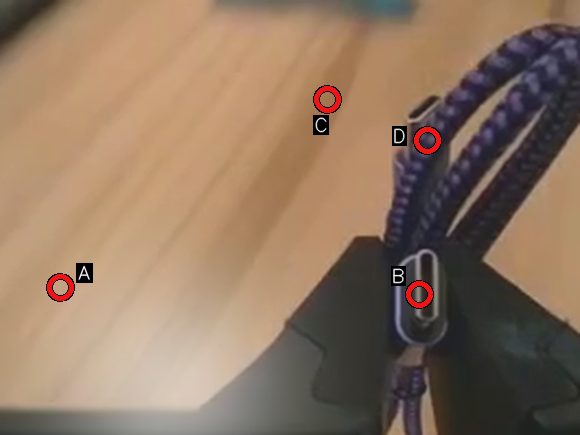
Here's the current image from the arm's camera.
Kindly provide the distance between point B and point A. roughly 33 centimetres
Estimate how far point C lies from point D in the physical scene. roughly 39 centimetres
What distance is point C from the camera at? roughly 48 centimetres
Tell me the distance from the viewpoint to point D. roughly 10 centimetres
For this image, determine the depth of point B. roughly 9 centimetres
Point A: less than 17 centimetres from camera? no
